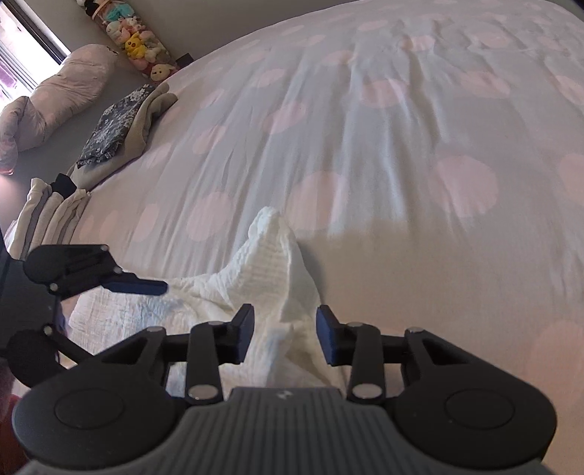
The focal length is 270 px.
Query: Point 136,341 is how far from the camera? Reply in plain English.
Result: 3.0 inches.
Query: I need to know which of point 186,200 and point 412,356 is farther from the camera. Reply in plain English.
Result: It would be point 186,200.
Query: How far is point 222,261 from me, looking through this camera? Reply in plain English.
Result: It's roughly 11.6 inches from the lens.
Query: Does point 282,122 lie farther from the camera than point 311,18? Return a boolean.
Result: False
